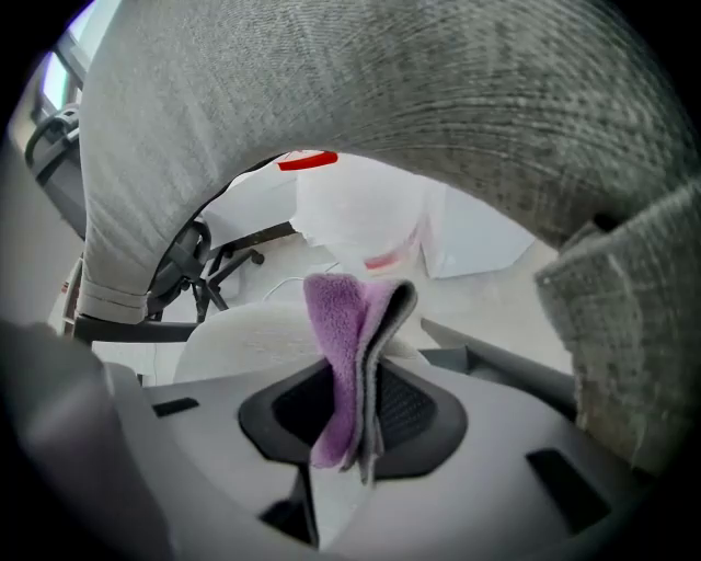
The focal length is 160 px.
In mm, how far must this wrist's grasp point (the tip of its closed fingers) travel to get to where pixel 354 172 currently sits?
244

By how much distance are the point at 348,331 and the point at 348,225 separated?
0.243m

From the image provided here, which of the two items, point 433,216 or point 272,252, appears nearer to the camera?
point 433,216

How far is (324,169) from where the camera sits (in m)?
0.227

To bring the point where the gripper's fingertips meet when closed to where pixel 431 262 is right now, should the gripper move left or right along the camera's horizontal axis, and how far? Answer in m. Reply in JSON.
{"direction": "right", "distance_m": 0.249}

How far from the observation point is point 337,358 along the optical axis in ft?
0.291

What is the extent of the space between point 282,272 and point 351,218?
0.659 m

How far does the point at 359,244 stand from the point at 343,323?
264 mm

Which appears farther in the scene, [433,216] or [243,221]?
[243,221]

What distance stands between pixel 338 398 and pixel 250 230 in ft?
3.352

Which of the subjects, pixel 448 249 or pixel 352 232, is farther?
pixel 448 249

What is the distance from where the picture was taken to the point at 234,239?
91.1 cm

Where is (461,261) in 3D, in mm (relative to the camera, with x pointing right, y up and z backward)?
(315, 42, -433)

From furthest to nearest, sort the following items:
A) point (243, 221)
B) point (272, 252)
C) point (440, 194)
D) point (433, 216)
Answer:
1. point (272, 252)
2. point (243, 221)
3. point (433, 216)
4. point (440, 194)

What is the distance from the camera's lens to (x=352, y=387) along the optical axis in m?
0.086

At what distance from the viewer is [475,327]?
446mm

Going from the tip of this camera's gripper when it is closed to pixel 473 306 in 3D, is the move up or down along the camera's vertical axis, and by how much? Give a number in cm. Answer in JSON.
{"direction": "down", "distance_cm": 5.0}

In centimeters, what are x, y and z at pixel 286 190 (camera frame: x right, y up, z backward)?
(-29.0, 36.4, -62.6)

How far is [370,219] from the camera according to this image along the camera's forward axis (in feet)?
0.977

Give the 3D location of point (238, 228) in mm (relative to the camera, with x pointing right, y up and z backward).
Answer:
(-673, 273, -819)

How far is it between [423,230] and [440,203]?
0.605ft

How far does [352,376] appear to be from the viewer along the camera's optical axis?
0.087 m

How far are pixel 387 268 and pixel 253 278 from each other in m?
0.803

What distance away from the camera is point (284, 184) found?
0.599m

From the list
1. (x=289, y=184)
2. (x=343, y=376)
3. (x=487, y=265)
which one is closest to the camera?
(x=343, y=376)

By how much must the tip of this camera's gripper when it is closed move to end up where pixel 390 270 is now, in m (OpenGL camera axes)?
(0.108, 0.068, -0.348)

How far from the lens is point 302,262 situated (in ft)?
2.652
